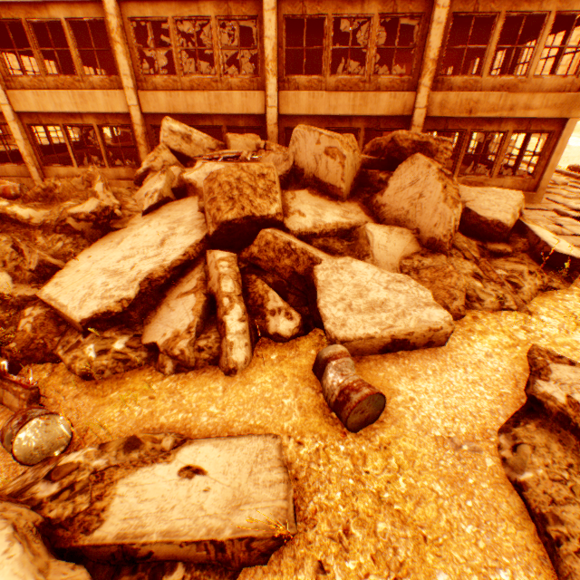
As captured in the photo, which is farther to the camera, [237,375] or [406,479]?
[237,375]

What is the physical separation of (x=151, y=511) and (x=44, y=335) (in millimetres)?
4352

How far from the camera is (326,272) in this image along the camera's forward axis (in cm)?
474

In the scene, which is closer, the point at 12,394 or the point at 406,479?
the point at 406,479

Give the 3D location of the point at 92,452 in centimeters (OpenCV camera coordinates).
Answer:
(-196, 162, 289)

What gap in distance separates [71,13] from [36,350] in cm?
1119

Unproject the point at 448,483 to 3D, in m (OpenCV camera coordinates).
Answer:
(1.49, 1.83, 2.74)

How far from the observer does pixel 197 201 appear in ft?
23.8

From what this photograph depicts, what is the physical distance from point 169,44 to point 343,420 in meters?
20.5

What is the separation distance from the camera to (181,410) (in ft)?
11.9

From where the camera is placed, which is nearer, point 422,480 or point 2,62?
point 422,480

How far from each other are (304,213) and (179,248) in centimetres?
268

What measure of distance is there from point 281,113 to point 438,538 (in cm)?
1144

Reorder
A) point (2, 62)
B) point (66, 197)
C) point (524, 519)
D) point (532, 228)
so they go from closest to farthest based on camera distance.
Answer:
1. point (524, 519)
2. point (532, 228)
3. point (66, 197)
4. point (2, 62)

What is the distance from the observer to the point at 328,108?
9.97m

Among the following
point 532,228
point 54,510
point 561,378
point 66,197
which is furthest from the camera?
point 66,197

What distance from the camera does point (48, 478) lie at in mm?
2633

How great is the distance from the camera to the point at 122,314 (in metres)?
4.91

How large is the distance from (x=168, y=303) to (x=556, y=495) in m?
5.44

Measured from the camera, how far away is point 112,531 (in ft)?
7.28

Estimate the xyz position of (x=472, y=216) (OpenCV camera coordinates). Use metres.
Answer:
(4.34, -1.76, 6.90)

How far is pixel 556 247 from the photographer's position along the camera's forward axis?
20.1 ft

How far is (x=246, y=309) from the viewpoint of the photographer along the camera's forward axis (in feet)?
15.3
